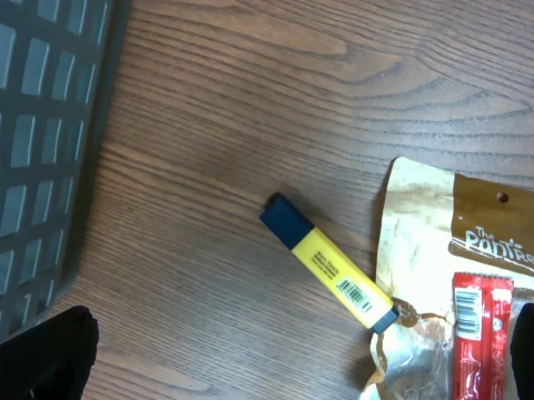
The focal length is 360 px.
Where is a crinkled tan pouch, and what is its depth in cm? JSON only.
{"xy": [466, 223], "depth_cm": 23.1}
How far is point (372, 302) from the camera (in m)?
0.254
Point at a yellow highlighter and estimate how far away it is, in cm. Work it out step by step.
Location: (357, 292)
Endpoints: (269, 204), (389, 324)
Size in pixels = √((389 − 269)² + (324 − 204)²) = 170 px
Physical size ≈ 12.0 cm
Depth = focal length × physical size / size in pixels = 360 × 12.0 / 170 = 25.4 cm
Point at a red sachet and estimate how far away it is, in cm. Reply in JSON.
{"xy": [483, 292], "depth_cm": 23.1}
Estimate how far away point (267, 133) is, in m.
0.262
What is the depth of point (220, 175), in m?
0.269
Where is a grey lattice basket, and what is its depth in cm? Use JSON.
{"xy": [26, 51], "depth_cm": 16.0}
